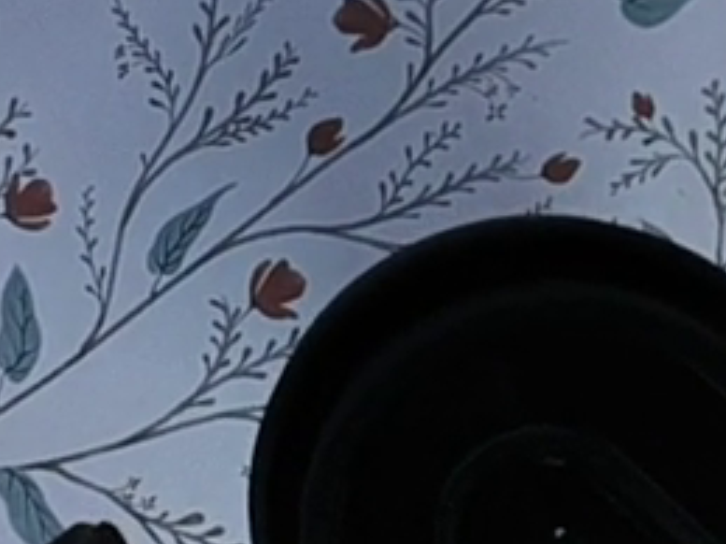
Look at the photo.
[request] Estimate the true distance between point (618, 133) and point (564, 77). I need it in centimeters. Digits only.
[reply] 2.0
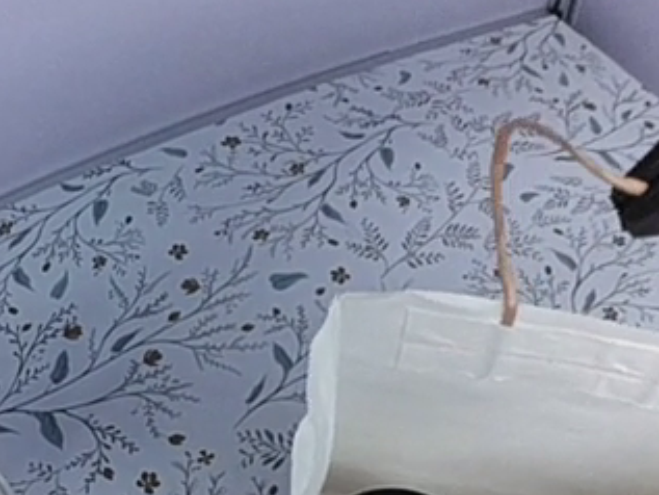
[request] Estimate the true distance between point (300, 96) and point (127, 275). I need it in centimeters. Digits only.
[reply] 28.3
